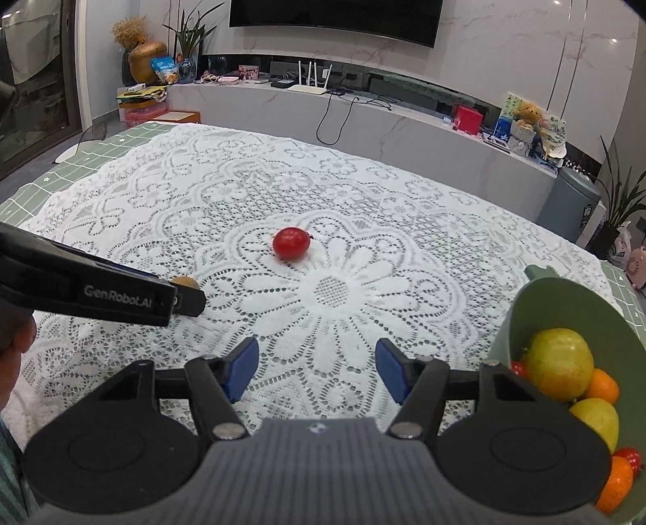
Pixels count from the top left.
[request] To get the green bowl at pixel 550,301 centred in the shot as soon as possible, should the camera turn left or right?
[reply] Right
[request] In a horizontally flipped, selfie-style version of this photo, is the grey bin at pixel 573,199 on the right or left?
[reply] Left
